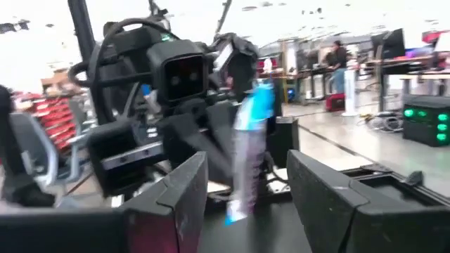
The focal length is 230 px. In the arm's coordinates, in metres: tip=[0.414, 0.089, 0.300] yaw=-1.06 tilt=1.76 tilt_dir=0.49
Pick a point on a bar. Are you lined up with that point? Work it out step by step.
Bar: at (245, 147)
Spot straight below the gripper: (246, 163)
Offset right in the picture ~ 0.001 m
Offset up in the picture ~ 0.004 m
Picture right, in the arm's axes = (cos(yaw), sin(yaw)) = (cos(-1.06), sin(-1.06)) = (0.489, -0.872)
Picture up, in the arm's axes = (-sin(yaw), cos(yaw)) = (0.872, 0.489)
Move = offset right * picture right + offset up * picture up = 0.001 * (0.489, -0.872) + 0.004 * (0.872, 0.489) = (0.004, 0.001) m
Goal = tip + move = (0.414, 0.089) + (0.004, 0.001) = (0.418, 0.090) m
Distance to move = sqrt(0.004**2 + 0.001**2) = 0.004 m
Lined up (within 0.02 m)? 0.004 < 0.02, so yes
